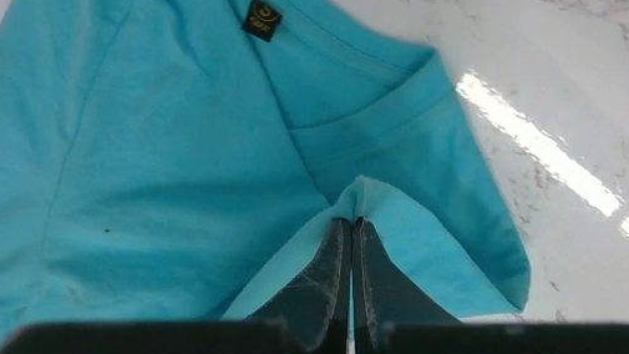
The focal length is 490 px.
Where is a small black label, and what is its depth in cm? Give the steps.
Pixel: (263, 19)
Endpoints: (254, 35), (268, 6)
Span in the image = √((268 - 254)² + (35 - 6)²) = 32 px
Real span ≈ 1.5 cm
Depth = focal length × real span / span in the image = 490 × 1.5 / 32 = 23.0 cm
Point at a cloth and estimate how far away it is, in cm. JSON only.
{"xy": [152, 147], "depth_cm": 25.8}
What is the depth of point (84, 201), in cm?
26.8
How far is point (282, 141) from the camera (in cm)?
25.2
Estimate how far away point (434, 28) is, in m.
0.234
